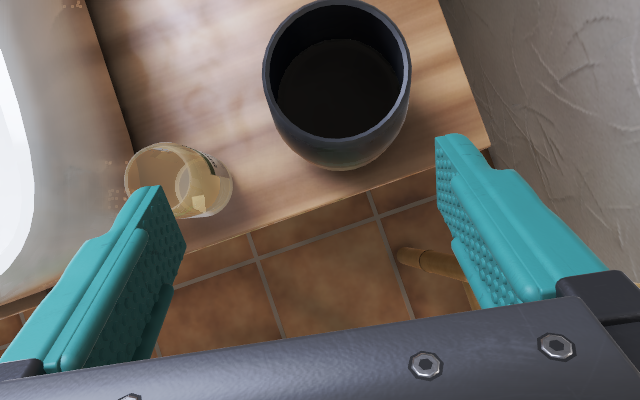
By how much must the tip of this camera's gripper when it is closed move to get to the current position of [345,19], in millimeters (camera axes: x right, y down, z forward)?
(21, -102, 91)

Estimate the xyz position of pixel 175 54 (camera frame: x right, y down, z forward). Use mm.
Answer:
(-114, -115, 335)

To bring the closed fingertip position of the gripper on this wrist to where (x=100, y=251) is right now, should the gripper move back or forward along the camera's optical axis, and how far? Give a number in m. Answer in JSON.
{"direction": "back", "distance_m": 0.038}

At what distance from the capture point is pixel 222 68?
1.091 feet

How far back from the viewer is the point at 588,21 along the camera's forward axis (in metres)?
0.597

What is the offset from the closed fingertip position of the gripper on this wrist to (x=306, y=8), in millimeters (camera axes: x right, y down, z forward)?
(-1, -98, 68)

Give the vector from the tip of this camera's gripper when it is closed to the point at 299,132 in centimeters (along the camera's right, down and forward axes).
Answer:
(-0.4, -3.3, 6.7)

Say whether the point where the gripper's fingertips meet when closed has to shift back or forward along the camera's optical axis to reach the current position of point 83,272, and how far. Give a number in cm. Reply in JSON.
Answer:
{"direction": "back", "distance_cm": 4.4}

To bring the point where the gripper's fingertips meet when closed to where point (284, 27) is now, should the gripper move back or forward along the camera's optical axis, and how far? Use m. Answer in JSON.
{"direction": "forward", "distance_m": 0.069}

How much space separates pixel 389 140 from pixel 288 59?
0.084m

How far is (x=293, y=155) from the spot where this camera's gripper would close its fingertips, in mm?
178

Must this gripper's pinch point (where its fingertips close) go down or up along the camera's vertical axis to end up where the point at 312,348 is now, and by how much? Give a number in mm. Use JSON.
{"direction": "down", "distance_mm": 24}

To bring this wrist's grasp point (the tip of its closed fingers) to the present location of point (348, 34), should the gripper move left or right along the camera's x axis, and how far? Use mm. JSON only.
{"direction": "right", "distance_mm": 24}

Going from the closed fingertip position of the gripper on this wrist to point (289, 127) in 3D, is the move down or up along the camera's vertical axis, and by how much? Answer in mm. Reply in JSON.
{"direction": "up", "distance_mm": 36}

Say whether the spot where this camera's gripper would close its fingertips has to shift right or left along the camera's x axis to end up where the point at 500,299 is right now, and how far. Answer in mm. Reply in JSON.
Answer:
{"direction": "right", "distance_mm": 49}

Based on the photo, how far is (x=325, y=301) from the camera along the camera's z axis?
116.3 cm

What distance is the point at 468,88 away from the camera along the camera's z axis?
320 millimetres

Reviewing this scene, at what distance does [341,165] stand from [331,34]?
0.278ft

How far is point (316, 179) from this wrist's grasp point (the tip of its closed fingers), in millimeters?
173

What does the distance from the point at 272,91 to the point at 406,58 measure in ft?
0.248
